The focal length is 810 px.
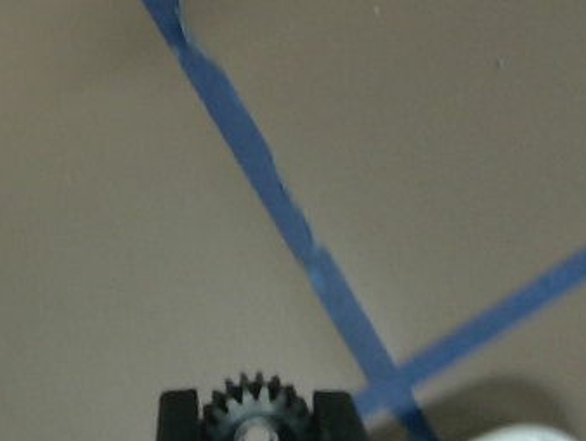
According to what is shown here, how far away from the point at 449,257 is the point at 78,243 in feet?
0.370

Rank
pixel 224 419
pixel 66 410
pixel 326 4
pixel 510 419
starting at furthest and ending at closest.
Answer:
pixel 510 419 → pixel 66 410 → pixel 326 4 → pixel 224 419

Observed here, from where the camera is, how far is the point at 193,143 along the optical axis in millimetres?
231

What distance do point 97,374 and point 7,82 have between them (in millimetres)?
93

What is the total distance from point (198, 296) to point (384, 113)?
77mm

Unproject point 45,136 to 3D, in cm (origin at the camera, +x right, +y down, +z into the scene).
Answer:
(-7.0, -2.4, 22.3)

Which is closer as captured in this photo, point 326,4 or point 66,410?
point 326,4

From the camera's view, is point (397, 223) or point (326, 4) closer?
point (326, 4)

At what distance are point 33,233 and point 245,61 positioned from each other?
7.9 centimetres

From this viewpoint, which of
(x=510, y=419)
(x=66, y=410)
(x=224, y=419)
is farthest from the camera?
(x=510, y=419)

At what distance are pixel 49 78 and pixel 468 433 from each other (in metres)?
0.174

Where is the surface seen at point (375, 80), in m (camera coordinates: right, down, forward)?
(0.024, -0.041, 0.236)

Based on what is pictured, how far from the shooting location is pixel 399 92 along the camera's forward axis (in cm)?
23.8

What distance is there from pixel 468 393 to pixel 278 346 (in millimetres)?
64

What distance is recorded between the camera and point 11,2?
21.0 cm

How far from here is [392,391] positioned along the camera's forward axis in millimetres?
266

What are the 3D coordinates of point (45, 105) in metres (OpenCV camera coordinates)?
(-0.070, -0.032, 0.220)

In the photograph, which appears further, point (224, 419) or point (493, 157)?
point (493, 157)

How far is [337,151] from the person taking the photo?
24.0 cm

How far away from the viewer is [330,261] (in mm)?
249

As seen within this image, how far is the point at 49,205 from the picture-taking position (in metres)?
0.229

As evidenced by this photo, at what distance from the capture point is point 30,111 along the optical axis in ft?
0.721

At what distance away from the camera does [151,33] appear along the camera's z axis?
0.220 metres
